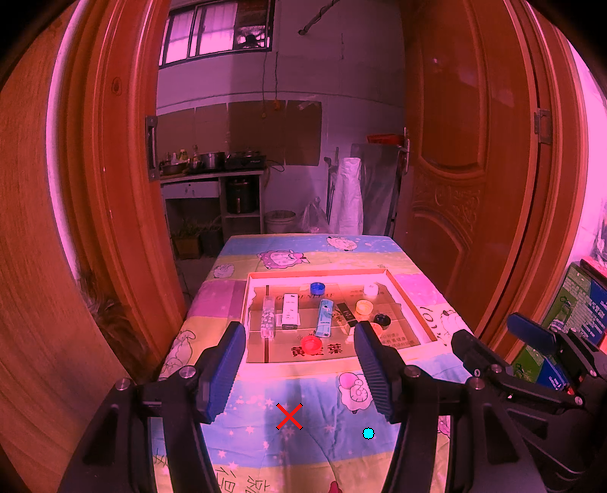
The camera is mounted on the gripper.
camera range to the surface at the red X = 9.4 inches
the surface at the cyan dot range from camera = 8.4 inches
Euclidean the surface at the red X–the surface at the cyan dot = 3.9 inches
